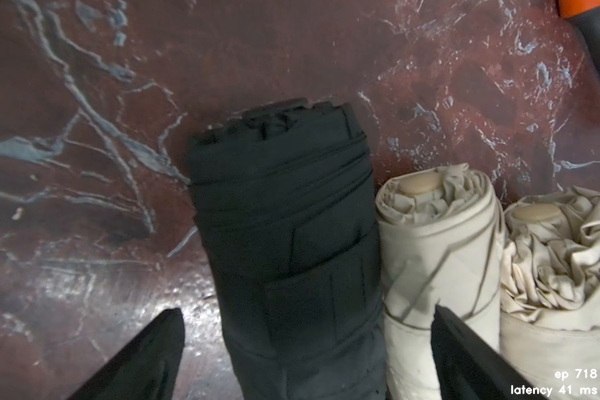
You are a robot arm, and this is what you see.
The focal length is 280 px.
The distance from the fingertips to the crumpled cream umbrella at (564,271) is 5.0 inches.
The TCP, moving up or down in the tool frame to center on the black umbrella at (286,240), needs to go 1.2 inches up.
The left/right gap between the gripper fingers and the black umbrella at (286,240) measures 0.2 inches left.
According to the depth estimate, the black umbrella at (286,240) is 3.3 inches from the camera.
